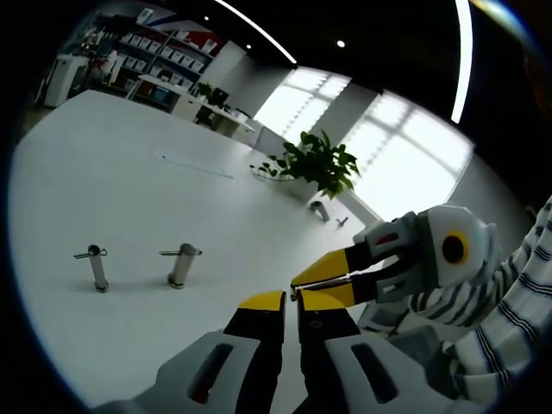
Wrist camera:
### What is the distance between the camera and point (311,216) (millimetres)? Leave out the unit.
823

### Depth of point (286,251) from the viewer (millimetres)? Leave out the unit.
437

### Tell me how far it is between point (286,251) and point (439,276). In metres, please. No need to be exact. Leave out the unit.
0.36

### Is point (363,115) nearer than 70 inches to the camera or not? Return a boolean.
false

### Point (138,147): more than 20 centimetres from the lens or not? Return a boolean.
true

